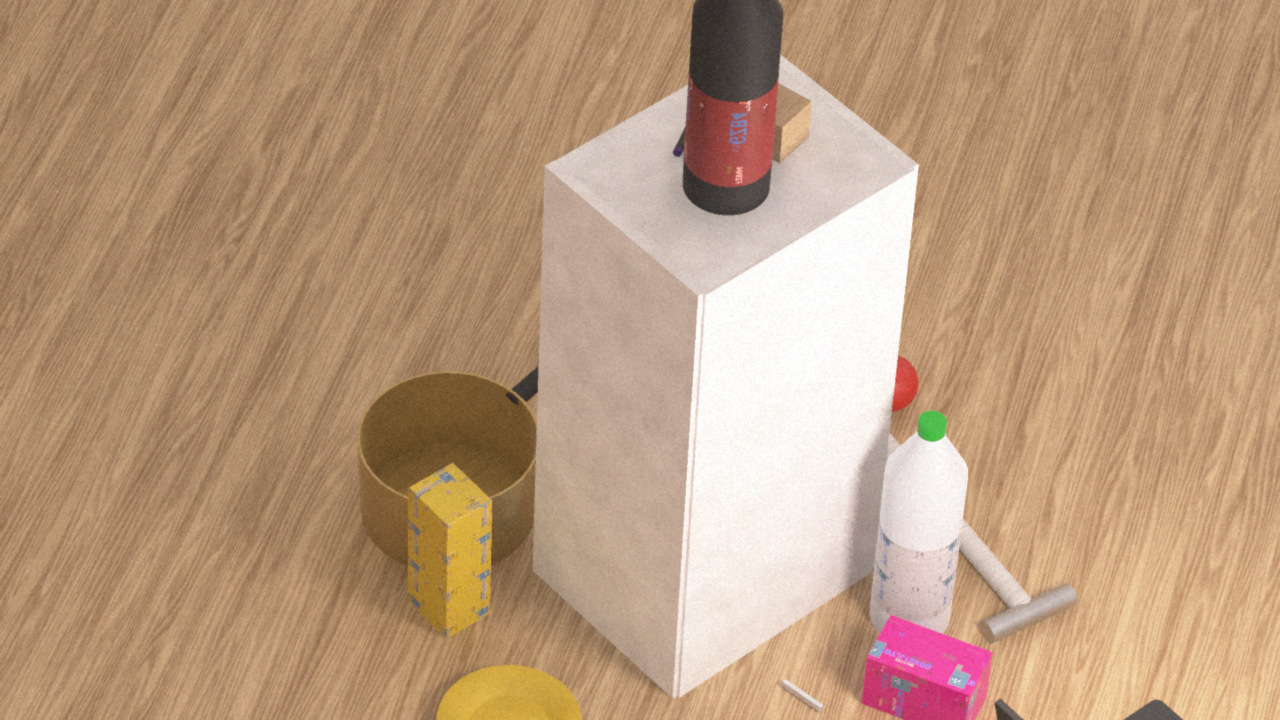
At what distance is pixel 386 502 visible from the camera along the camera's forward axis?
5.172m

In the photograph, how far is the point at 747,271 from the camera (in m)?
4.693

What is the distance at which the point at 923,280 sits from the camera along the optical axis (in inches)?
218.88

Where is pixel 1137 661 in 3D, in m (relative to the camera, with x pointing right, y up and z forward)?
(0.539, -0.327, 5.173)

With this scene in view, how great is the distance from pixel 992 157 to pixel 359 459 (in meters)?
0.955

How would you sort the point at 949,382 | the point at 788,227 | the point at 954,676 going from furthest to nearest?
the point at 949,382 → the point at 954,676 → the point at 788,227

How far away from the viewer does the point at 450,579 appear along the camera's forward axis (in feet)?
16.704

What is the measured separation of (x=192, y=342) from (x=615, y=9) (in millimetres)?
755

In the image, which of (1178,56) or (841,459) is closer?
(841,459)

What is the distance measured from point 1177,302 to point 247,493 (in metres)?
1.111

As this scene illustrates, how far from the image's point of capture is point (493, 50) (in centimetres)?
580.3

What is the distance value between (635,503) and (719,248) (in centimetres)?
37.5

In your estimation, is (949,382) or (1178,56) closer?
(949,382)

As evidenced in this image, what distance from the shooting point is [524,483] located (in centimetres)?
518.0

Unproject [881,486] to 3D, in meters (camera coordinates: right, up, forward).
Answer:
(0.260, -0.136, 5.145)

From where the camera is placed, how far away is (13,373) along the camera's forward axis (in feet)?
17.736

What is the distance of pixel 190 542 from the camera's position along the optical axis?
17.196 ft
